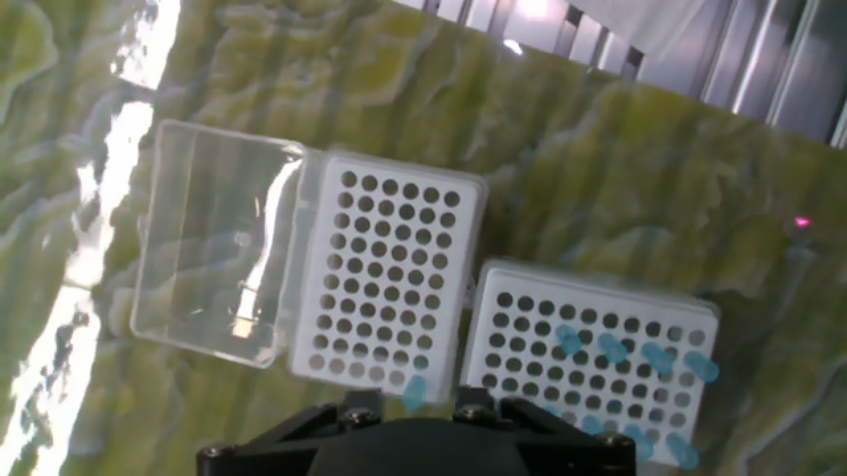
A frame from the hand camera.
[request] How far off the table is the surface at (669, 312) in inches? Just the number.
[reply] 2.3
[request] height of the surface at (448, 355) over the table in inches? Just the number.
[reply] 2.2
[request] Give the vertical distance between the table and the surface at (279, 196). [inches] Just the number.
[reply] 0.0
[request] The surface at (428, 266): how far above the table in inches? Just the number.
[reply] 2.2
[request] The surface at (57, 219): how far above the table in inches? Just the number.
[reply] 0.0
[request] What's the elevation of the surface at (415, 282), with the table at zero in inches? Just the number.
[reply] 2.1
